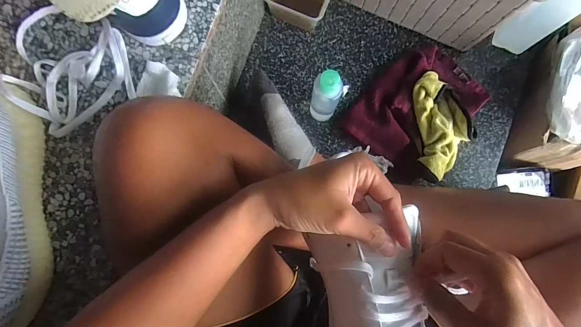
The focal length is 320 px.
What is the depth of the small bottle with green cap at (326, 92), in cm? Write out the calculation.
Edges: (338, 72), (312, 117)
Physical size ≈ 8.3 cm
Size in the image = √((338 − 312)² + (117 − 72)²) = 52 px
Depth = focal length × physical size ÷ size in the image = 320 × 8.3 ÷ 52 = 51.1 cm
